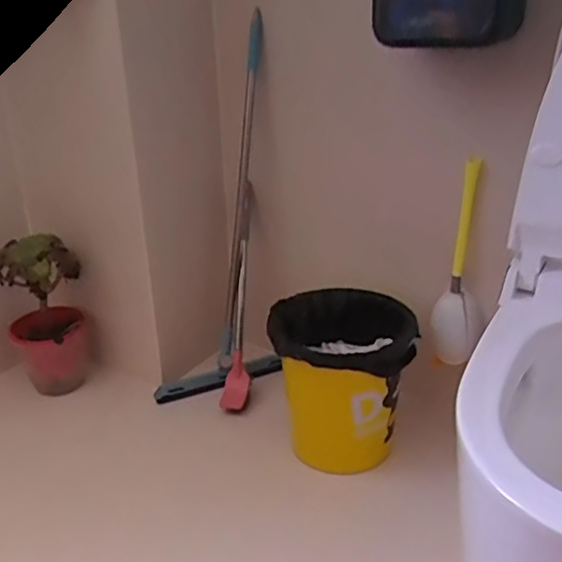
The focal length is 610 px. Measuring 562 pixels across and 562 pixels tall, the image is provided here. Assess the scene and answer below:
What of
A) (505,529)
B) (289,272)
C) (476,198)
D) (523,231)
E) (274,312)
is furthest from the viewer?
(289,272)

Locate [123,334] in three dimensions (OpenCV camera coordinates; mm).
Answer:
(-395, 135, 1544)

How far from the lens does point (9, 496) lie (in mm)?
1371

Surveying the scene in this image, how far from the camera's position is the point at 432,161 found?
125.7 cm

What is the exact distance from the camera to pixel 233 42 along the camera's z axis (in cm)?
150.6

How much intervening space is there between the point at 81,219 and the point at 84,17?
0.47 m

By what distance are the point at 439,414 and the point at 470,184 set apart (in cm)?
51.3

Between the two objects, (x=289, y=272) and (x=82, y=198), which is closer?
(x=82, y=198)

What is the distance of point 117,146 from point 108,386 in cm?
58.0

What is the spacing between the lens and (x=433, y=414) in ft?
4.52

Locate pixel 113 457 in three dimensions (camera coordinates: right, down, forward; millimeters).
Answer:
(-390, 412, 1428)

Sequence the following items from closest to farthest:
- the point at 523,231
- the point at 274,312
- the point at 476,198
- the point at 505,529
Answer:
the point at 505,529
the point at 523,231
the point at 274,312
the point at 476,198

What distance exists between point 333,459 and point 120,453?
53.3 cm

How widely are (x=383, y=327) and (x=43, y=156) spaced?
893mm

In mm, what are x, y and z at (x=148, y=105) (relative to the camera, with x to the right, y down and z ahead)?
(-373, -497, 1739)

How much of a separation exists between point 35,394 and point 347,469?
800 millimetres

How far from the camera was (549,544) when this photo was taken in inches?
20.80

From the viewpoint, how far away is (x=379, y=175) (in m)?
1.39

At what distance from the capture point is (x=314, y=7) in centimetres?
128.0

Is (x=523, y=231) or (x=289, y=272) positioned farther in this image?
(x=289, y=272)

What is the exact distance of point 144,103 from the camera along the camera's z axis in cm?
174.5

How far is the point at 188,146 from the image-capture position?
5.588ft
